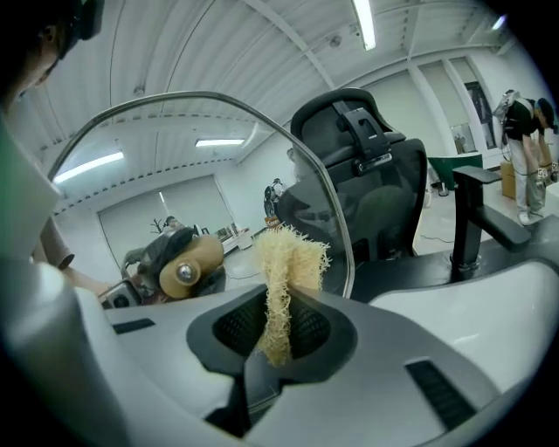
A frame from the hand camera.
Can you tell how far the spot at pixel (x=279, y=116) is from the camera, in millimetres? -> Estimated at 3028 mm.
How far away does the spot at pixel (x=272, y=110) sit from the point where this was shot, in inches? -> The depth is 104.1 in.
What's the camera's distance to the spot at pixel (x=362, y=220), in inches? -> The spot at pixel (x=362, y=220) sits about 14.6 in away.
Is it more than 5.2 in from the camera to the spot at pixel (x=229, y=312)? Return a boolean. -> False
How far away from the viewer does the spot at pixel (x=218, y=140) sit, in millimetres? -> Looks like 2400 mm.
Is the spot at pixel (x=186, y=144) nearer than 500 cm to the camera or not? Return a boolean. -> True
